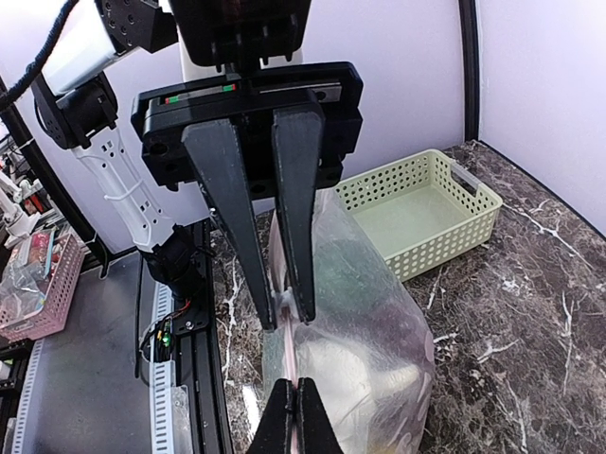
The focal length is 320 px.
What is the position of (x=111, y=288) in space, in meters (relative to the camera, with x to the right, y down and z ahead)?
(-0.414, 0.139, 0.647)

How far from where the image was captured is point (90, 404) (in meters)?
0.431

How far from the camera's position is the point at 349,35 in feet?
1.872

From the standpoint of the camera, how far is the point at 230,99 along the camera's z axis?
117mm

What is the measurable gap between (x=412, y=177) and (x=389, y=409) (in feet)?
1.651

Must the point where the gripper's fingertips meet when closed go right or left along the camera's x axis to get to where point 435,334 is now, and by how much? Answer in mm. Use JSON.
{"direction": "right", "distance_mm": 196}

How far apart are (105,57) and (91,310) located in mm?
580

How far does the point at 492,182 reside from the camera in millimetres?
600

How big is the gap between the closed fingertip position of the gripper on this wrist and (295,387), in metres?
0.007

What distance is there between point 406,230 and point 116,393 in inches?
22.97

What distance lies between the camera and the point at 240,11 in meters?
0.071

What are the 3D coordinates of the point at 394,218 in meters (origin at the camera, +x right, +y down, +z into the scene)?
(0.189, -0.018, 0.593)

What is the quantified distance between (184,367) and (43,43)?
0.652m

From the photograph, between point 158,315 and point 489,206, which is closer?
point 489,206

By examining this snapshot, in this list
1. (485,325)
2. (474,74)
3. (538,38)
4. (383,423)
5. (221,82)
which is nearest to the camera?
(221,82)

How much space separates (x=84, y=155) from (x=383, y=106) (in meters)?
0.601

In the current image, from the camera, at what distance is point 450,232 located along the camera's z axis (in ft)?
1.429

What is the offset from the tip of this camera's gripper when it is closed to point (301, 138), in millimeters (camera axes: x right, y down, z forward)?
(2, -84, 20)

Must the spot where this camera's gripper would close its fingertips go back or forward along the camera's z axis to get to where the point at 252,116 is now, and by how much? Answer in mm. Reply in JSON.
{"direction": "forward", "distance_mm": 24}

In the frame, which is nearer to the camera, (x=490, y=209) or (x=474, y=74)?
(x=490, y=209)

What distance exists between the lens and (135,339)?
1.718 feet

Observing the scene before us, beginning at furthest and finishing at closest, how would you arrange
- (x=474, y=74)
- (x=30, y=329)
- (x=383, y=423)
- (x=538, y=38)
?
1. (x=474, y=74)
2. (x=30, y=329)
3. (x=538, y=38)
4. (x=383, y=423)

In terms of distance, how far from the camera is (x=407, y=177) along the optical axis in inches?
24.25

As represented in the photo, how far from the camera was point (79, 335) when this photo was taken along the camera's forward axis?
1.836ft

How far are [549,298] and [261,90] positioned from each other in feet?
1.652

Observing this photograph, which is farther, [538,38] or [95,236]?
[95,236]

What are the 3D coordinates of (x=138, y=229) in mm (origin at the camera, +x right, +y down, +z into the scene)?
(-229, 3, 442)
